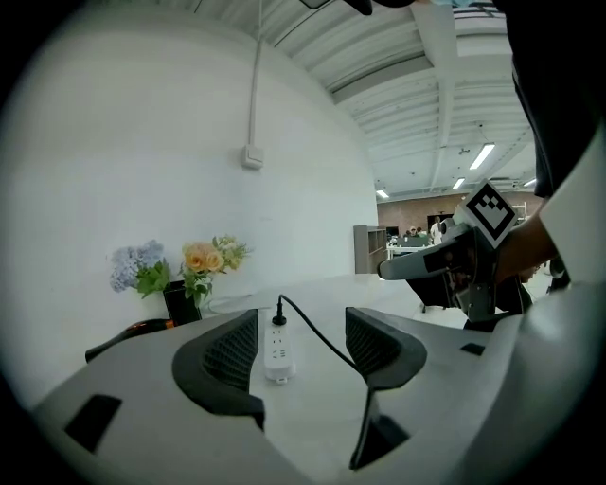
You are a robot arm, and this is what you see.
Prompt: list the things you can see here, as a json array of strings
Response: ["power strip", "black plug and cable", "flowers in a black vase", "gripper jaws", "another gripper with a black and white marker", "white table", "white wall", "wall switch or socket box", "grey shelf unit", "ceiling lights"]

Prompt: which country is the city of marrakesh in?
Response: marrakesh is in morocco.

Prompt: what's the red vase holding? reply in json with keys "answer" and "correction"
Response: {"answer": "flowers and green leaves", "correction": "the vase is black, not red"}

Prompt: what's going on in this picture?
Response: a gripper's black jaws are open on either side of a white power strip on a white table, with a vase of flowers to the left and another gripper held on the right.

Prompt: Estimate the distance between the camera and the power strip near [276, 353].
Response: approx. 22.5 cm

